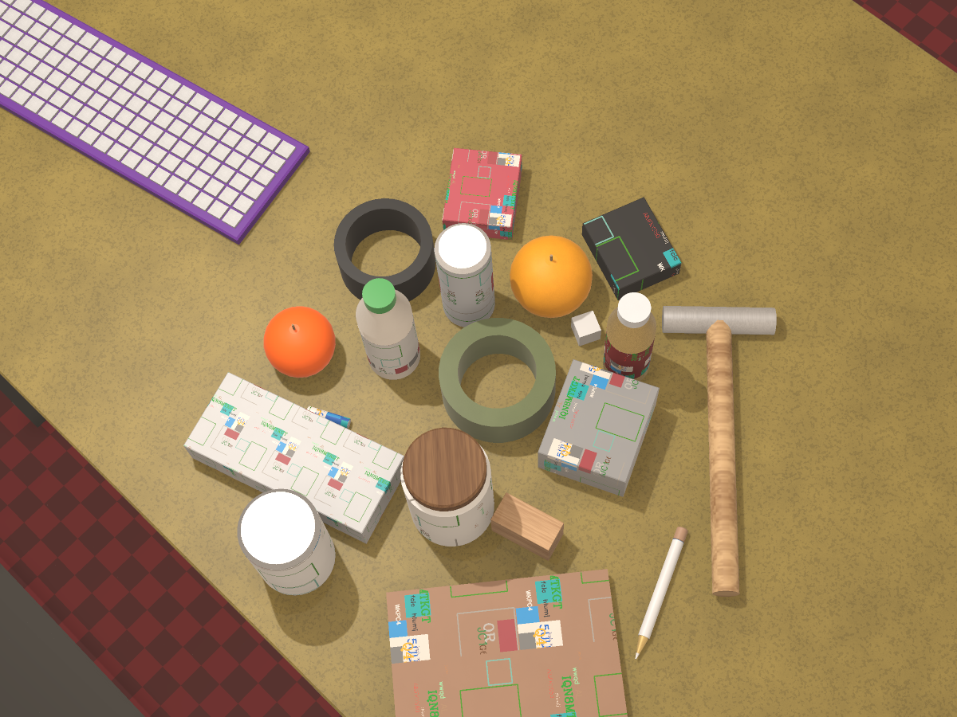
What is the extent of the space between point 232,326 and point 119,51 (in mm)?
353

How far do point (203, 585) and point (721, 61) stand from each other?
1.256 m

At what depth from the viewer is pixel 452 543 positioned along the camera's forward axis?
135.8cm

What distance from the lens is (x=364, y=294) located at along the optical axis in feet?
4.298

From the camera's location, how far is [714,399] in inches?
54.85

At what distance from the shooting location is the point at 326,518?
1.359 m

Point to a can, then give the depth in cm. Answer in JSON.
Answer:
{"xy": [465, 273], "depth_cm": 133.6}

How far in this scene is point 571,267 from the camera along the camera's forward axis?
4.590 ft

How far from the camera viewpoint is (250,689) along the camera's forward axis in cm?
227.1

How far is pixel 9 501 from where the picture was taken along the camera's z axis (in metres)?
2.403

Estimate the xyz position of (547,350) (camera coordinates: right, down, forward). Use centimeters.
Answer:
(6.7, -0.7, 139.3)

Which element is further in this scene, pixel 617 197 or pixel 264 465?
pixel 617 197

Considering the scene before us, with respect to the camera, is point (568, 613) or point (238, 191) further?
point (238, 191)

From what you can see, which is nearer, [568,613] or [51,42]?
[568,613]

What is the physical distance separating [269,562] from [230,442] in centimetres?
16.3

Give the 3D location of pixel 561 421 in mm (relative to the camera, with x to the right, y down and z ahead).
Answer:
(79, 60, 1365)

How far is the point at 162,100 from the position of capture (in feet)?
5.094

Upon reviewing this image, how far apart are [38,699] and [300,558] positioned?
42.6 cm
